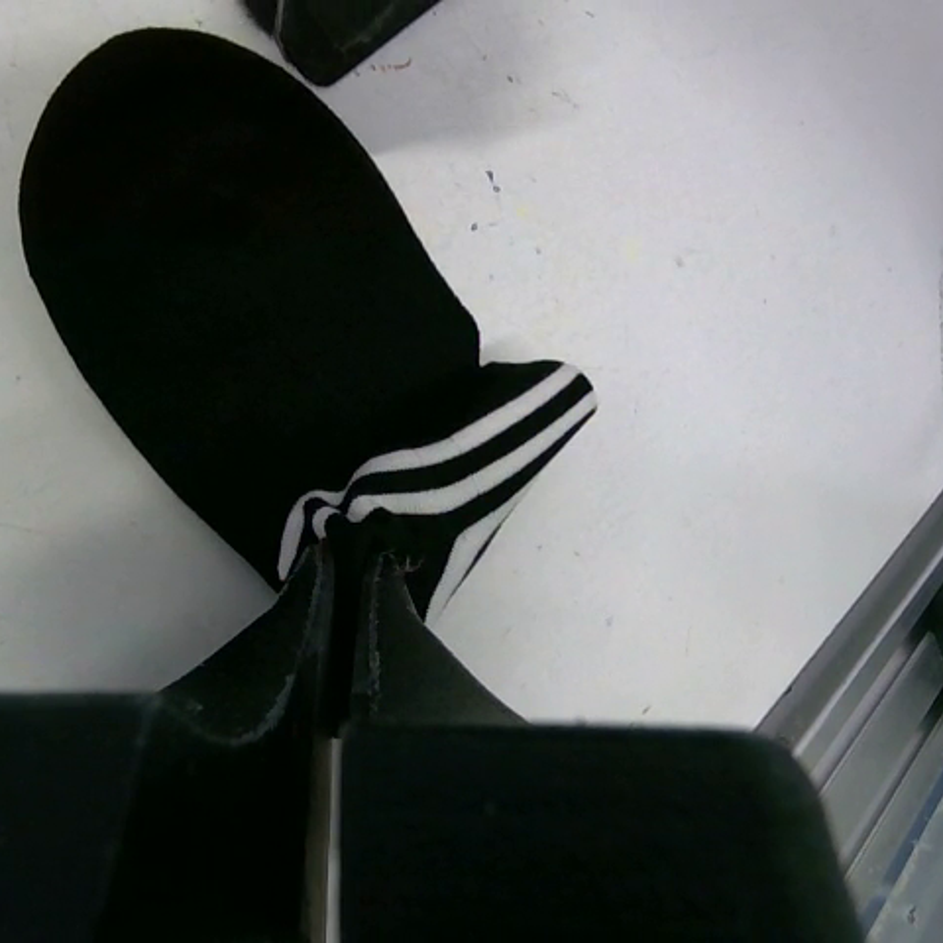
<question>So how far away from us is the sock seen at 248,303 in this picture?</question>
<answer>16 cm</answer>
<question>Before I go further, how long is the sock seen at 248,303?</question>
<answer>12 cm</answer>
